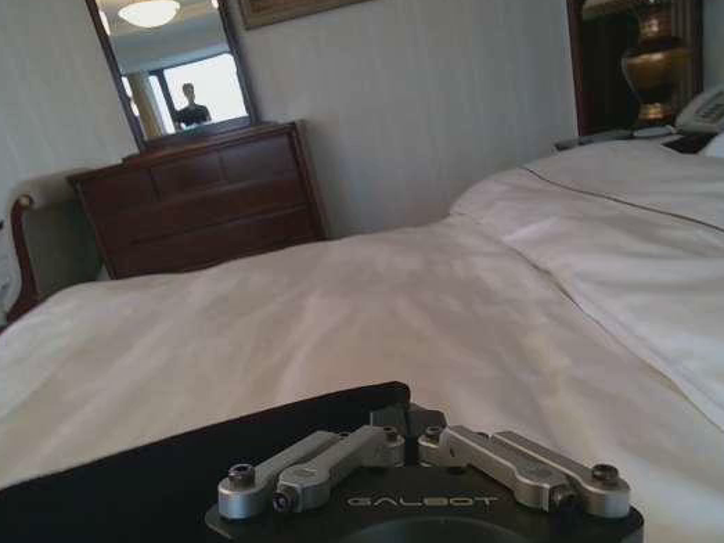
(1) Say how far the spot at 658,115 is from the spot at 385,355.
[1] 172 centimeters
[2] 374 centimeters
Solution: 1
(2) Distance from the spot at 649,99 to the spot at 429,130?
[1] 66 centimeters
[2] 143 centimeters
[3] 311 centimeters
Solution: 2
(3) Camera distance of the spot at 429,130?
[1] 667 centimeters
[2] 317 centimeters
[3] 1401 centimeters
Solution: 2
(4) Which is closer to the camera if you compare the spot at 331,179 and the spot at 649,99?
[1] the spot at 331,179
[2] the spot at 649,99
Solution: 2
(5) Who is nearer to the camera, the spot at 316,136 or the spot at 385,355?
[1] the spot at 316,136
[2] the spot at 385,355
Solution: 2
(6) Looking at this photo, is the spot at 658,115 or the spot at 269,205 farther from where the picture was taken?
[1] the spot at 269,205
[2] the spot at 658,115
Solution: 1
